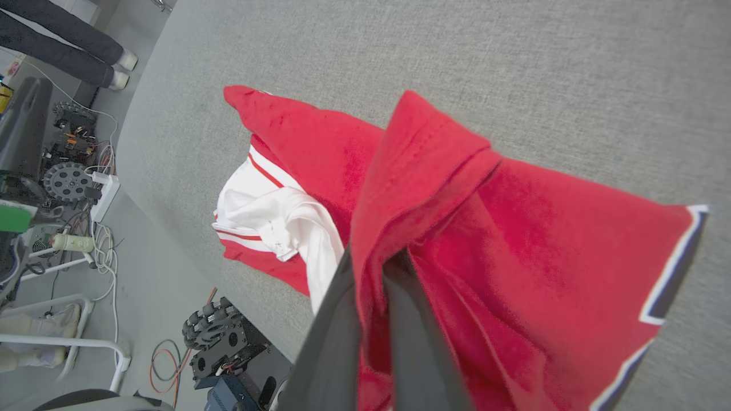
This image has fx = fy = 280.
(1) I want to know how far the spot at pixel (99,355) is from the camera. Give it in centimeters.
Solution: 123.7
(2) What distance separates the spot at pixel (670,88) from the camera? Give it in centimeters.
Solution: 12.3
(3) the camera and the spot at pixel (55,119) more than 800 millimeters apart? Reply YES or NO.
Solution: YES
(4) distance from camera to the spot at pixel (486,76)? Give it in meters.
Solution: 0.166
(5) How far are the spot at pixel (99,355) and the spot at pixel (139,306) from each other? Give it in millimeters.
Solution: 391
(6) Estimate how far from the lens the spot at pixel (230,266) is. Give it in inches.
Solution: 10.8
